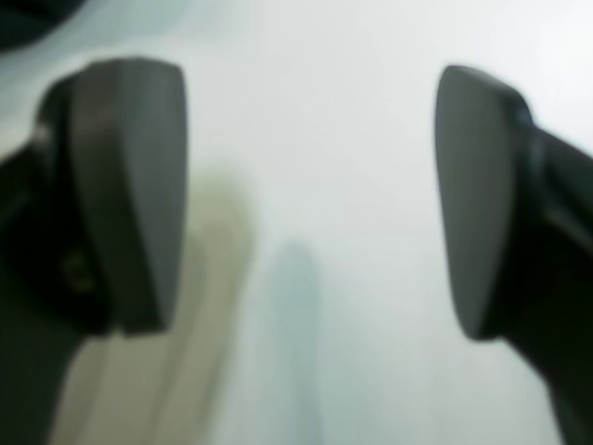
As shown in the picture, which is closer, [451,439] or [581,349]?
[581,349]

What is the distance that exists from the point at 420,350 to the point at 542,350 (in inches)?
2.80

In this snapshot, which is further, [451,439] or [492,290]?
[451,439]

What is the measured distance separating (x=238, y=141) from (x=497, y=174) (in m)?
0.08

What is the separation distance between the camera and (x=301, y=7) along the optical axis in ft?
0.49

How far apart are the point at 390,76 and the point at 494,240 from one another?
79mm

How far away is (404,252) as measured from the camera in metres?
0.15

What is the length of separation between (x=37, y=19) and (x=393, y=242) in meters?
0.10

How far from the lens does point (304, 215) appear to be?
14.9 centimetres

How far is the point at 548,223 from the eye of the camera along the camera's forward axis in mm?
76

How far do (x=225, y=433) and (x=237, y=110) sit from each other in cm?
7.1

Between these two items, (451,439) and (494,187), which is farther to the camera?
(451,439)

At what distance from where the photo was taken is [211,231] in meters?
0.15

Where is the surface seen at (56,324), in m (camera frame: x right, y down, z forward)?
(-0.031, 0.013, 0.086)

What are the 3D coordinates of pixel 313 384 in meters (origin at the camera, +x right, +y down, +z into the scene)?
(0.004, 0.036, 0.150)

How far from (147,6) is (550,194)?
0.340ft

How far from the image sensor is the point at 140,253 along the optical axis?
3.37 inches

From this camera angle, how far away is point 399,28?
153 millimetres

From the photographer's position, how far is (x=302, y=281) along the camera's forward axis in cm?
14.9

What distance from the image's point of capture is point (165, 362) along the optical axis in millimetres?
145

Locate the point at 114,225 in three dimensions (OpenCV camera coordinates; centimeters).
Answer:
(-2.3, 0.0, 8.2)
